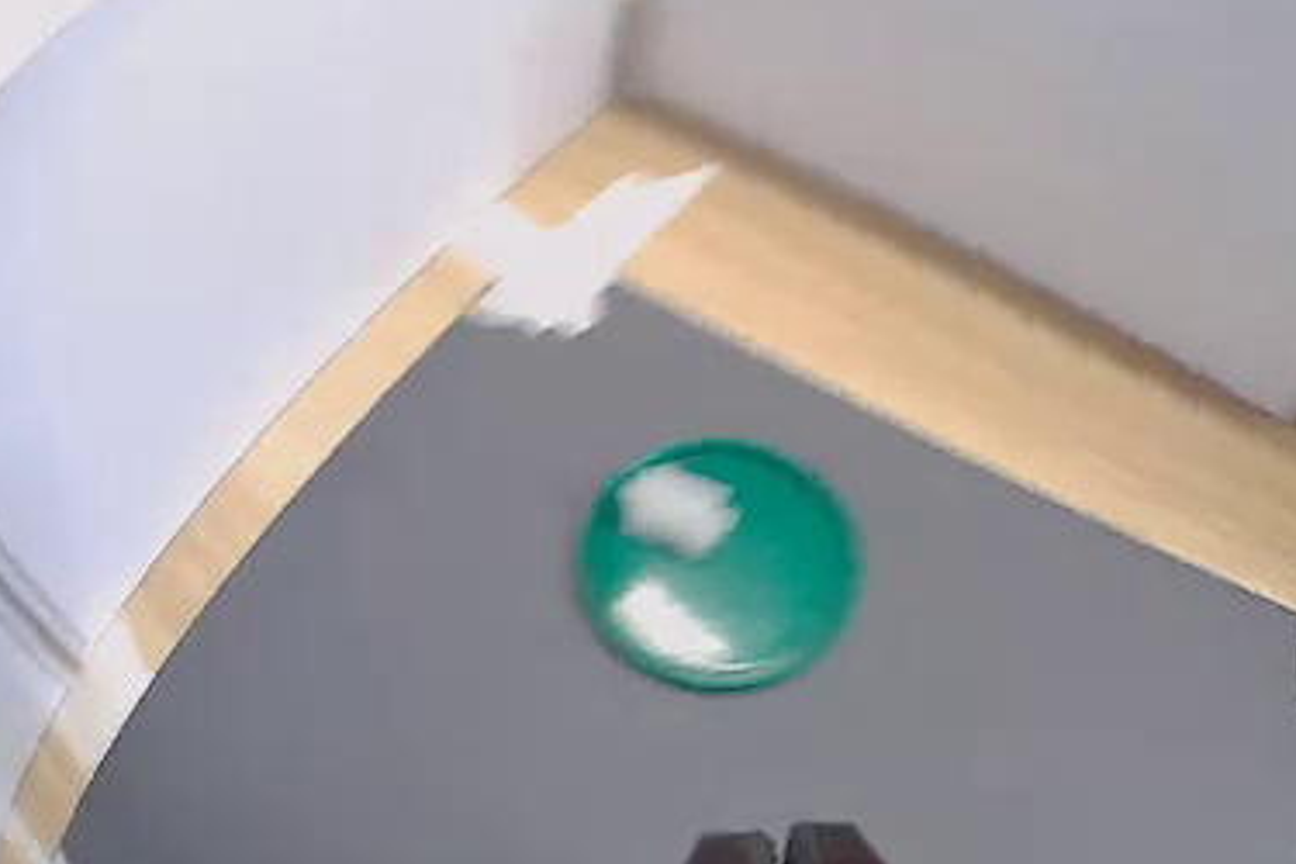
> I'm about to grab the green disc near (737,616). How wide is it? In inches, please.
approx. 3.4 inches
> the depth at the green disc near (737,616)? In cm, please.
approx. 28.7 centimetres
